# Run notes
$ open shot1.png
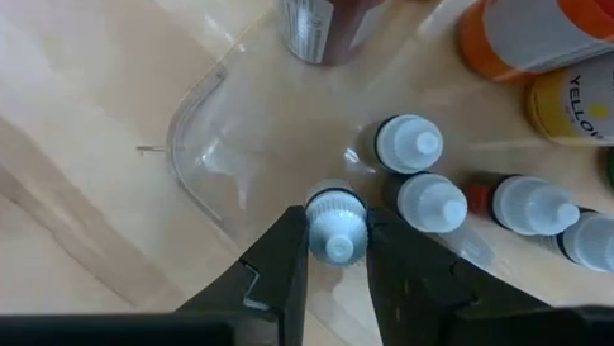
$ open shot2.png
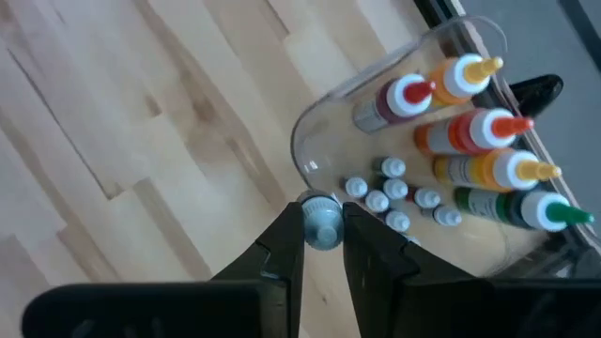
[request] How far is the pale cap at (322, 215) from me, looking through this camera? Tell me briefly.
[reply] Depth: 10.3 cm.
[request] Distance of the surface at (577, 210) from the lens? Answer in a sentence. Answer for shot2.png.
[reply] It's roughly 20.1 cm from the lens.
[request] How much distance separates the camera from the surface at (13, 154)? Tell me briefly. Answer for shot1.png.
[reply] 15.9 cm, roughly.
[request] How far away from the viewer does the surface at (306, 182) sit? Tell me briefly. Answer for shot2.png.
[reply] Looks like 30.5 cm.
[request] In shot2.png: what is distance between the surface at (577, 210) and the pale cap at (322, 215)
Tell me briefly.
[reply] About 20.5 cm, straight-line.
